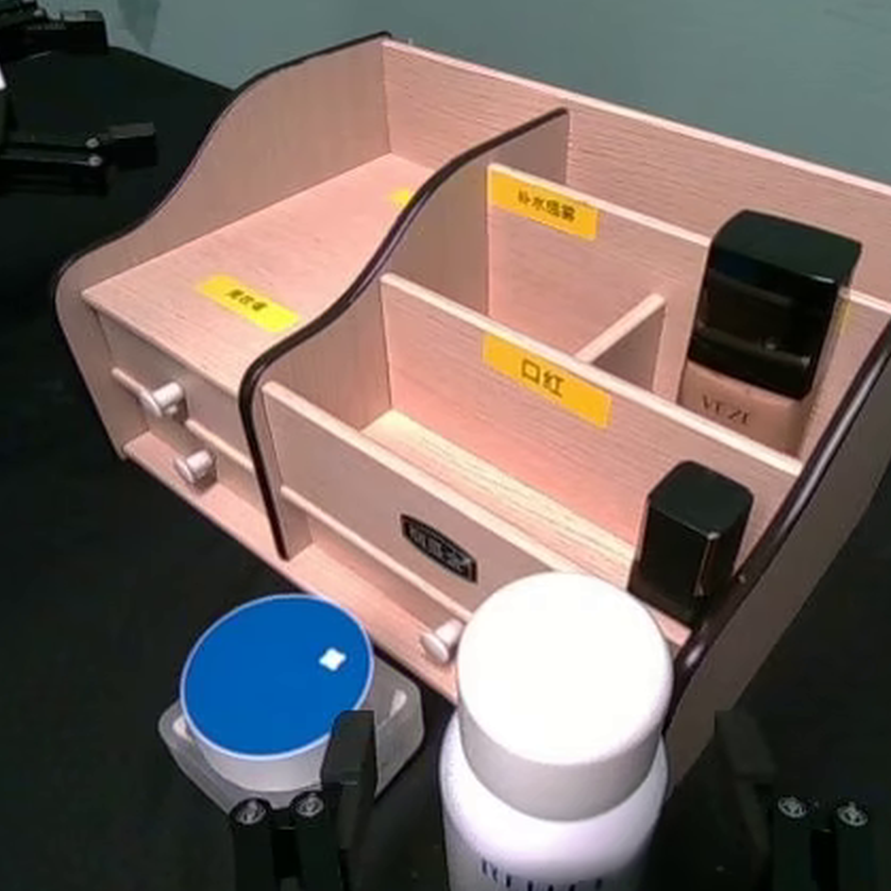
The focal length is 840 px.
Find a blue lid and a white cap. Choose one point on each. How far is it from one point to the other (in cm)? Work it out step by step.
Blue lid: at (281, 664), depth ≈ 23.6 cm
White cap: at (564, 662), depth ≈ 13.7 cm
Gap in the image plane ≈ 7.6 cm
Depth gap = 23.6 - 13.7 = 9.9 cm
Straight-line distance = √(gap in the image plane² + depth gap²) = √(7.6² + 9.9²) = 12.5 cm
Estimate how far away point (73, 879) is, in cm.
24.5
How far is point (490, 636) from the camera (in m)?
0.140
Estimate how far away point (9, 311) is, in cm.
45.9
